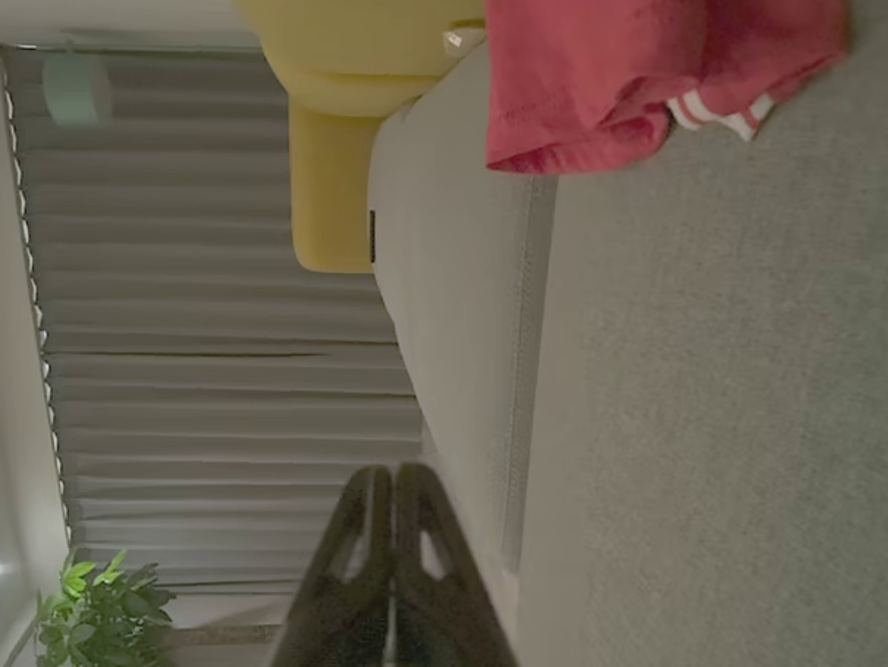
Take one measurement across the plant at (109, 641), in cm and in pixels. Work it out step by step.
True span ≈ 60.1 cm
Endpoints: (37, 643), (164, 640)
Span in pixels = sqrt((164 - 37)^2 + (643 - 640)^2) = 127 px
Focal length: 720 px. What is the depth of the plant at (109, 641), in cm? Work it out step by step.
Distance = focal length * true span / span in pixels = 720 * 60.1 / 127 = 340.7 cm
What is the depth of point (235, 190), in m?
3.68
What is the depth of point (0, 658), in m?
3.75
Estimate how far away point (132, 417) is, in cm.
404.8
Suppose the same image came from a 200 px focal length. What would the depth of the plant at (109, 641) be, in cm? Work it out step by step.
Distance = focal length * true span / span in pixels = 200 * 60.1 / 127 = 94.6 cm
